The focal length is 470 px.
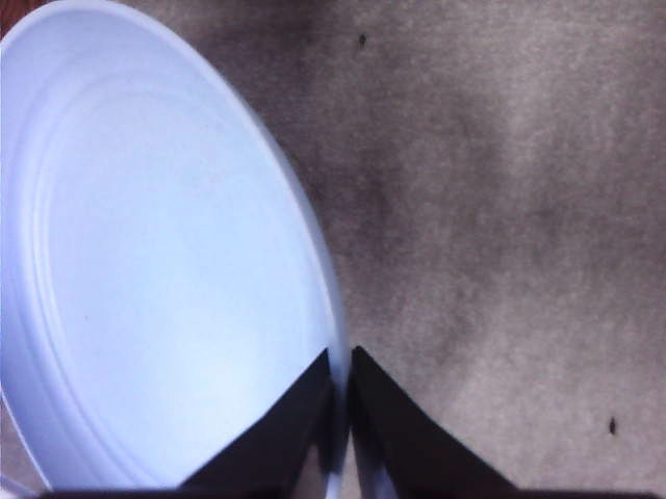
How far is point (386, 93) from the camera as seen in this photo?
18.3 centimetres

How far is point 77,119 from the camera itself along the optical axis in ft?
0.557

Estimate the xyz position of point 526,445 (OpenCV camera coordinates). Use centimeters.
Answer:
(6.4, 6.9, 16.5)

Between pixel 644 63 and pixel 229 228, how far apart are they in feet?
0.462

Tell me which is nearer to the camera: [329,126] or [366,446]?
[366,446]

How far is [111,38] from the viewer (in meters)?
0.141

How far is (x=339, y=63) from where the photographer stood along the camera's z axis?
19.1cm

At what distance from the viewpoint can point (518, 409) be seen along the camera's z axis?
166 mm

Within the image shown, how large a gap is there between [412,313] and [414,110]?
77mm

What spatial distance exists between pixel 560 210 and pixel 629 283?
0.031 metres

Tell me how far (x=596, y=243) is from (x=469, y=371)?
0.203 ft

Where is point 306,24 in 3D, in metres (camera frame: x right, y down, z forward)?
(-0.015, -0.093, 0.197)

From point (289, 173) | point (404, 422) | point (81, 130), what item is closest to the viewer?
point (404, 422)

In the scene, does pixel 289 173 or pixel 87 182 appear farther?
pixel 87 182

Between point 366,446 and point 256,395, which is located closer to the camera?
point 366,446

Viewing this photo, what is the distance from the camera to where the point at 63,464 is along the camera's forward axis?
204 millimetres

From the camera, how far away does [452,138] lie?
17.4 centimetres

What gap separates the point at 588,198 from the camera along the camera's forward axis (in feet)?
0.513

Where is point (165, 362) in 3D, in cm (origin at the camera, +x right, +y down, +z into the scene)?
(-6.6, 4.3, 17.8)

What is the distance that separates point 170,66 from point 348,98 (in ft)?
0.246

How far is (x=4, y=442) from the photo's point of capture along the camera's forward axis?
0.280 metres

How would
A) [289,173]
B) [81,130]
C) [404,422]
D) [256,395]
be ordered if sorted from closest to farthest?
1. [404,422]
2. [289,173]
3. [256,395]
4. [81,130]
